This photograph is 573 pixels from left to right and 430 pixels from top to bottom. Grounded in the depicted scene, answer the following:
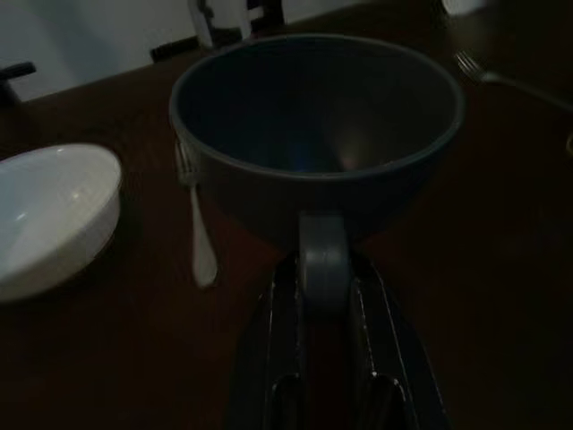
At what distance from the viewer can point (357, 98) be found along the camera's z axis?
0.161m

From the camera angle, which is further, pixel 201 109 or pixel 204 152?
pixel 201 109

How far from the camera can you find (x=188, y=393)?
17.3 centimetres

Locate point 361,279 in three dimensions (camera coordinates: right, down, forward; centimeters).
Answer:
(1.7, 1.6, 8.6)

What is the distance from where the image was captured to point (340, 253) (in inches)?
3.35

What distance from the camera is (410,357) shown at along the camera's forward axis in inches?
2.72

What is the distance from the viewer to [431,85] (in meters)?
0.127

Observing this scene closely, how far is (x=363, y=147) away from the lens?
167 millimetres

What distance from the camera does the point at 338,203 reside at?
95mm

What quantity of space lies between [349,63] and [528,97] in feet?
0.852

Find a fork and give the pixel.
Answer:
[195,235]

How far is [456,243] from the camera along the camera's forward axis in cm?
22.1

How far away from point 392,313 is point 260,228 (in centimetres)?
4.9

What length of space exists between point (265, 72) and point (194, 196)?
0.150m

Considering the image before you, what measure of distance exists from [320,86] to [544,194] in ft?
0.573

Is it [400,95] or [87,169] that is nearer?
[400,95]

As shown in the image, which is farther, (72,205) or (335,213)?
(72,205)

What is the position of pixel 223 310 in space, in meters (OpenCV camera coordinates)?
(-0.037, 0.054, 0.205)
